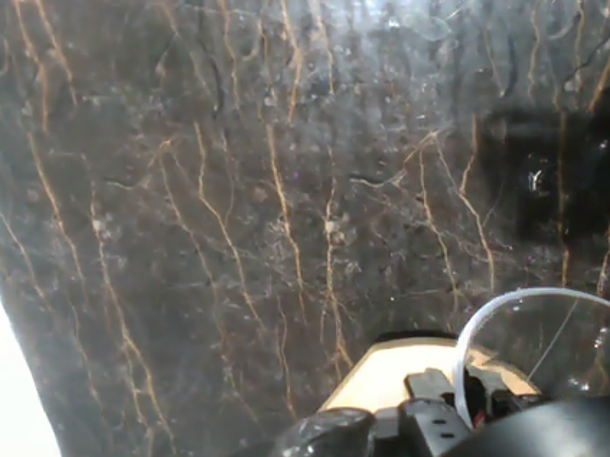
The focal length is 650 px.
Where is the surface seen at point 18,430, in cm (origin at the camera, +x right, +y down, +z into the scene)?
(-22.3, 15.7, 52.0)

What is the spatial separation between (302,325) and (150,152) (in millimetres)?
135

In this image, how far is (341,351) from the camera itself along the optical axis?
400mm

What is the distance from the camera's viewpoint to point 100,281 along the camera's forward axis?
1.406 feet

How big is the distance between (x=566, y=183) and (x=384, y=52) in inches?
4.34

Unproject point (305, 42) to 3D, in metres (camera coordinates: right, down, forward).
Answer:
(0.000, -0.091, 0.323)

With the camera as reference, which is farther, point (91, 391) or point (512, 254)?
point (91, 391)

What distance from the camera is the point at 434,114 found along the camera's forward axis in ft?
1.051

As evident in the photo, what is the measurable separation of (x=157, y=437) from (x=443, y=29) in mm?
348

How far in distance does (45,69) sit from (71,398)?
24.3cm

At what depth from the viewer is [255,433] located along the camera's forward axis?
451 mm

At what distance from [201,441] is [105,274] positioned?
0.141 meters

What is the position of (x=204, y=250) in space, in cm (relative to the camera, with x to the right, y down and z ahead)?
(-6.0, 1.3, 39.5)

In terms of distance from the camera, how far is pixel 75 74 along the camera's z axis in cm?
36.6

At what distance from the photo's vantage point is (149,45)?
0.347 metres

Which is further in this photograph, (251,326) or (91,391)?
(91,391)

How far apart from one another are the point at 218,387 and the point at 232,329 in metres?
0.051

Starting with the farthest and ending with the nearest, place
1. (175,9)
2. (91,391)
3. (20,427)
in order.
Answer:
(20,427), (91,391), (175,9)

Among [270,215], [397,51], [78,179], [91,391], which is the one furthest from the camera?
[91,391]

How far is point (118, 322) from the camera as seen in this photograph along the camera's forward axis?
44.0 cm

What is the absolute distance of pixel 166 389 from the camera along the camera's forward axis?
1.499 feet

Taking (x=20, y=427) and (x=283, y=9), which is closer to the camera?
(x=283, y=9)

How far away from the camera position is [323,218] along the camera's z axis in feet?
1.190
